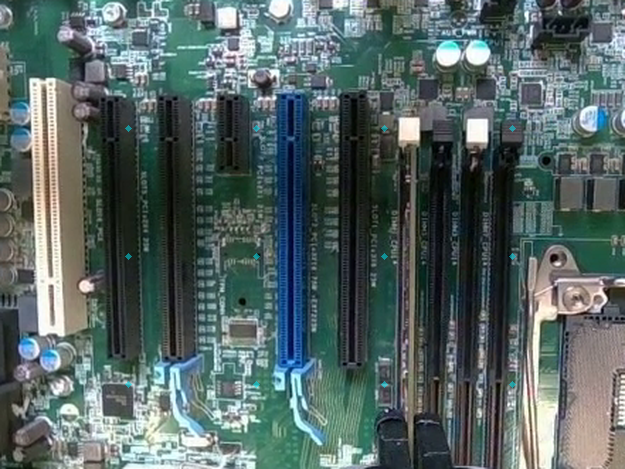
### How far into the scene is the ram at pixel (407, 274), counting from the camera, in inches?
Its depth is about 7.3 in.

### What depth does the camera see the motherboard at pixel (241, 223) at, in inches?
That's 7.7 in.

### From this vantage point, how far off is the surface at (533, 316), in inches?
It's 6.9 in away.

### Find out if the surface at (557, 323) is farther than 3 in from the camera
yes

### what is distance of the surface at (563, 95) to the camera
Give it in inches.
I'd say 7.0 in.

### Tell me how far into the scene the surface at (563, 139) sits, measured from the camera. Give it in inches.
Roughly 7.0 in.

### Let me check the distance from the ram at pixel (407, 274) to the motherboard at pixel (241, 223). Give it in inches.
I get 2.4 in.

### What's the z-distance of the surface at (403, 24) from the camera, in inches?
I'd say 7.3 in.

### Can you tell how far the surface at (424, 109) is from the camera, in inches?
That's 7.1 in.

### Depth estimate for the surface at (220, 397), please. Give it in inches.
It's 7.9 in away.

